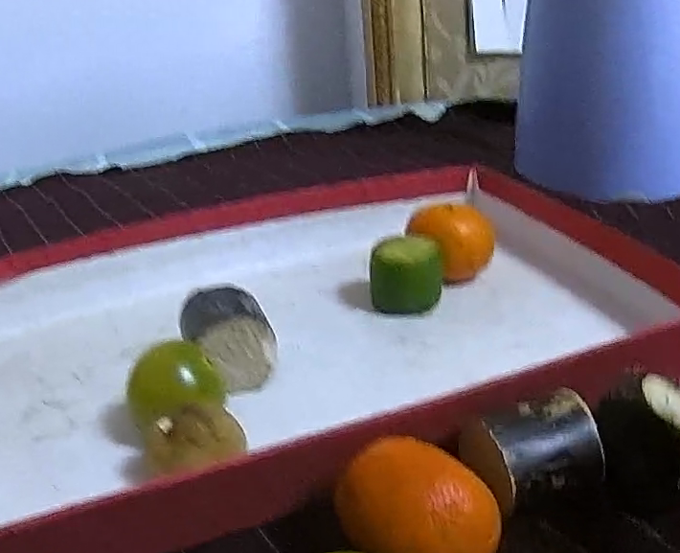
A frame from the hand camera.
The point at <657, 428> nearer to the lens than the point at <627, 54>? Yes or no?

yes

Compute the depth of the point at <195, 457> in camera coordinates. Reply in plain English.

From where the picture was taken, the point at <195, 457> is about 8 inches away.

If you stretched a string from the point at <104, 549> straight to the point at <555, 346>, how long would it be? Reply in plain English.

The actual distance between the point at <104, 549> and the point at <555, 346> is close to 8 inches.

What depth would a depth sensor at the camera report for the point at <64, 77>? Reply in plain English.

In camera coordinates, the point at <64, 77> has a depth of 34 inches.

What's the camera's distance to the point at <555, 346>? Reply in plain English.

In camera coordinates, the point at <555, 346> has a depth of 11 inches.

